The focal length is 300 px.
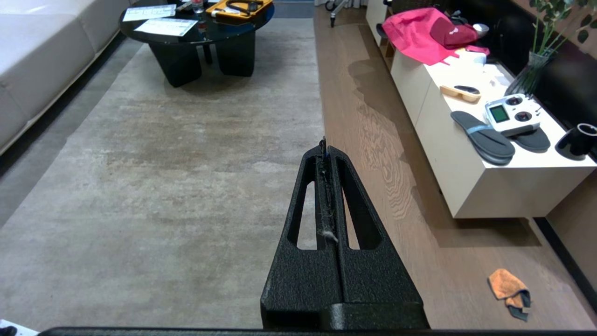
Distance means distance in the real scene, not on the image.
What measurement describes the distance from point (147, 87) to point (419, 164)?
1776 mm

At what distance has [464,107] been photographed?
1.20 metres

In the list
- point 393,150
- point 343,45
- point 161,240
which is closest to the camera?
point 161,240

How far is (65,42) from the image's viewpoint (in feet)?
5.83

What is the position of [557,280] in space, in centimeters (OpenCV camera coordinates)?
(98.5, 39.9, 114.5)

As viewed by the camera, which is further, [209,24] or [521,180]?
[209,24]

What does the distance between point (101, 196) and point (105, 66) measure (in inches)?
50.83

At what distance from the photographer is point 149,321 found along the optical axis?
1007 millimetres

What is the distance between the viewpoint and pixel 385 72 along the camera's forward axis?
85.19 inches

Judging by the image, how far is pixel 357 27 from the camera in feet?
8.67

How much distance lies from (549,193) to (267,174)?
114.6cm

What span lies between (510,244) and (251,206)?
110.2cm

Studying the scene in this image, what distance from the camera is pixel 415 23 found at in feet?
5.14

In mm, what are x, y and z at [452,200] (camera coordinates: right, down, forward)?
(615, 102, 1211)

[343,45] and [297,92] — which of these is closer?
[297,92]

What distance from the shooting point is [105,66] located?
2.19 m

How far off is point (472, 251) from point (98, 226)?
5.127 ft

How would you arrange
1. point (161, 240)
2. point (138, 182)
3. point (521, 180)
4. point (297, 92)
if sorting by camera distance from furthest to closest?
point (297, 92), point (138, 182), point (161, 240), point (521, 180)

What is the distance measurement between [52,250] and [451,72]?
6.015ft

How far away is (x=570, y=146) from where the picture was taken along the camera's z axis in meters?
1.01

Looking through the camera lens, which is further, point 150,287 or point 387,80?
point 387,80

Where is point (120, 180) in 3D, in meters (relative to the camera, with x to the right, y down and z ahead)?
(-0.865, 0.025, 1.461)

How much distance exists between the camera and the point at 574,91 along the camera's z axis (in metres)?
1.15
